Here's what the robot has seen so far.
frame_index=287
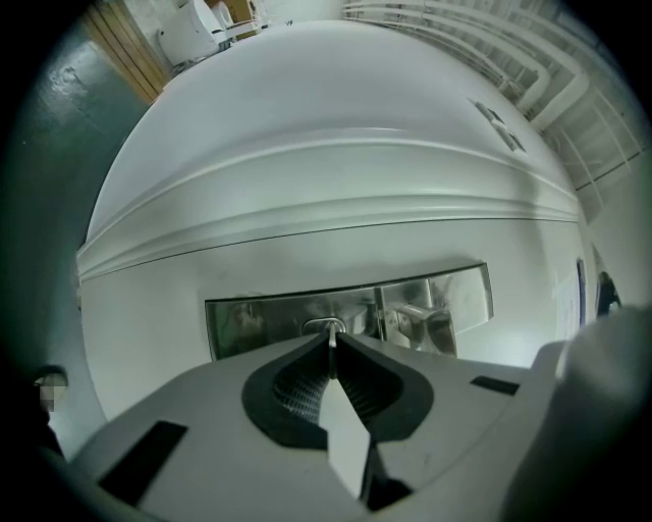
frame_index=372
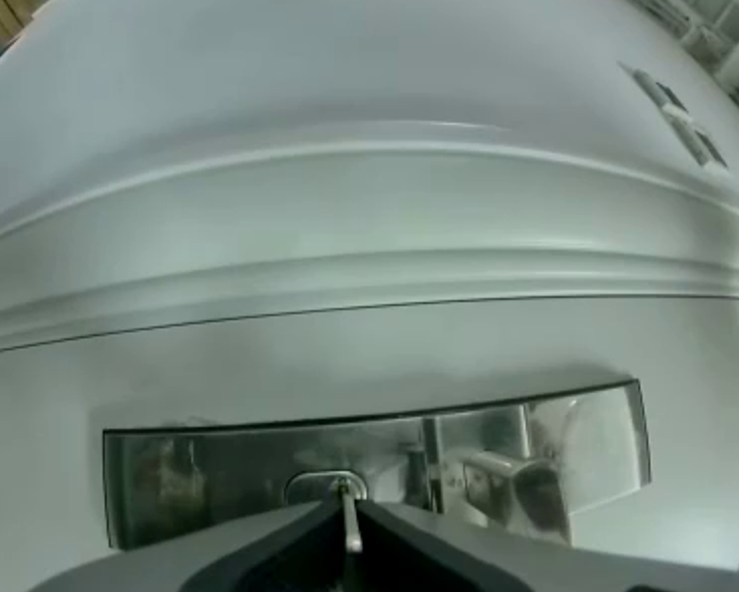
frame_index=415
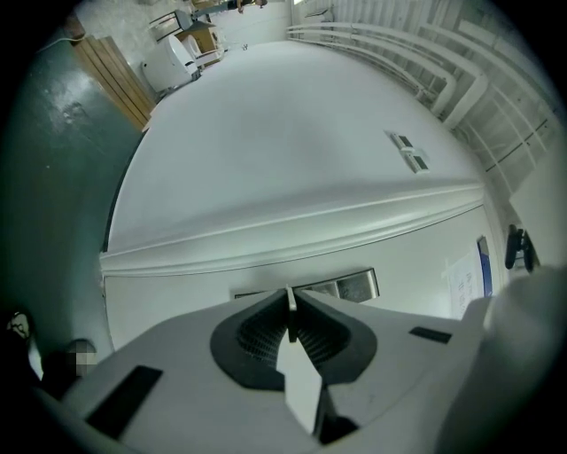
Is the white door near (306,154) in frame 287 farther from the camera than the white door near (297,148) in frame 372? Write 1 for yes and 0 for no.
0
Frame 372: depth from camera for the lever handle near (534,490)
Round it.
3 inches
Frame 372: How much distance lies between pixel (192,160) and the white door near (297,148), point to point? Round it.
3 inches
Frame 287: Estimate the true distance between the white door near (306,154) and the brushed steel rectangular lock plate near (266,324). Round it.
7 inches
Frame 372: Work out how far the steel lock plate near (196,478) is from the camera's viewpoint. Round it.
5 inches
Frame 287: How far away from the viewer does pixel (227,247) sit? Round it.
6 inches
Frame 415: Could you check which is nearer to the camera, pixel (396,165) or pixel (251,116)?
Pixel (396,165)
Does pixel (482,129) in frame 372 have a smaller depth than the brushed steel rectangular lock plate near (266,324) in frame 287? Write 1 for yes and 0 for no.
0
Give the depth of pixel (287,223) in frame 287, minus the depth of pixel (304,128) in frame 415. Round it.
-11 inches
